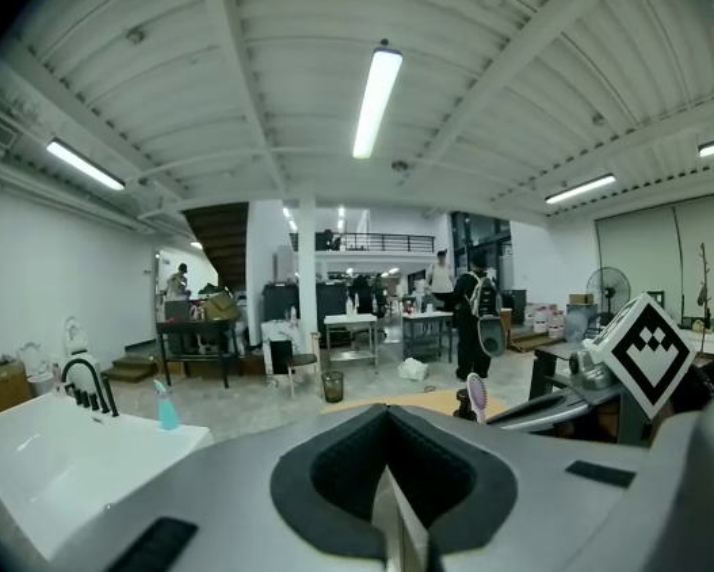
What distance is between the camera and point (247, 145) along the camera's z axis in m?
2.137

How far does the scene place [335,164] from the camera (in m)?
2.717

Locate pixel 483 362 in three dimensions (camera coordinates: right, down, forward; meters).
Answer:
(1.496, 0.909, 2.057)

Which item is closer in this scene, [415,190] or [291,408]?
[291,408]

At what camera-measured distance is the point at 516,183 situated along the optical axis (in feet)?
8.741

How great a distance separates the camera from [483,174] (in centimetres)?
232.8

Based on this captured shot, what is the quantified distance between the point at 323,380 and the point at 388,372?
1034mm

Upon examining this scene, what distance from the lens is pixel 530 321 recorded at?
364.6 cm

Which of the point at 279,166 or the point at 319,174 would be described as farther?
the point at 319,174

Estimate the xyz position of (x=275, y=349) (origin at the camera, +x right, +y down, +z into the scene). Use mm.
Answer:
(-1040, 777, 2463)

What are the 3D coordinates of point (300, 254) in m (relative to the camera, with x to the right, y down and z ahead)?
(-0.819, -0.461, 2.939)

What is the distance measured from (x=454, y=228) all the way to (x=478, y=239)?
0.728 metres

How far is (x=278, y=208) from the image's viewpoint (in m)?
4.263

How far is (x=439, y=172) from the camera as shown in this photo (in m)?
2.777

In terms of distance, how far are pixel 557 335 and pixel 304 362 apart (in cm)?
483.0

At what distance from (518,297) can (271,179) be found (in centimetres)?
565.2

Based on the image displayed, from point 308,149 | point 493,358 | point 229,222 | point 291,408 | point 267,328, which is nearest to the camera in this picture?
point 291,408

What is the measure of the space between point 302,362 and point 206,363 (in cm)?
184.4

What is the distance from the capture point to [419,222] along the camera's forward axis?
186.47 inches

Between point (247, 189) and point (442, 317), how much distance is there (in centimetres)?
350.1

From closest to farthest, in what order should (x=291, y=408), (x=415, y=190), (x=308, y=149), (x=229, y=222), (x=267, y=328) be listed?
(x=291, y=408)
(x=308, y=149)
(x=267, y=328)
(x=415, y=190)
(x=229, y=222)

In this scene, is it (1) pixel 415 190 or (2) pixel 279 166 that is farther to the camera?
(1) pixel 415 190

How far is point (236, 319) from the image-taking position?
10.051ft
